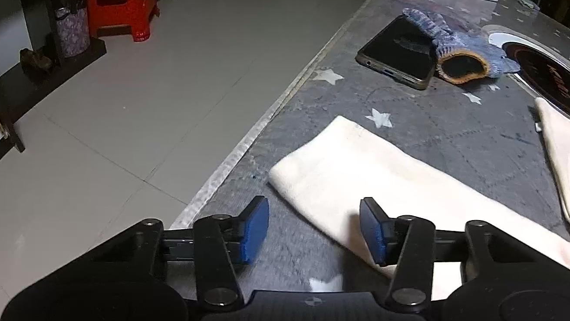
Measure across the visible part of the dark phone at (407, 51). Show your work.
Actual size ≈ 7.2 cm
Edge pixels: (374, 36), (435, 64)
Apparent size = sqrt((435 - 374)^2 + (64 - 36)^2) = 67 px
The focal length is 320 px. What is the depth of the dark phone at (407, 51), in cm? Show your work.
Distance from the camera = focal length * actual size / apparent size = 320 * 7.2 / 67 = 34.4 cm
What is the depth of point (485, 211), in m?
0.184
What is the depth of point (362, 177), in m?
0.191
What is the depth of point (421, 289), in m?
0.062
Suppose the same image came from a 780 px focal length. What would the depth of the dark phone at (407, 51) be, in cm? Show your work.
Distance from the camera = focal length * actual size / apparent size = 780 * 7.2 / 67 = 83.8 cm
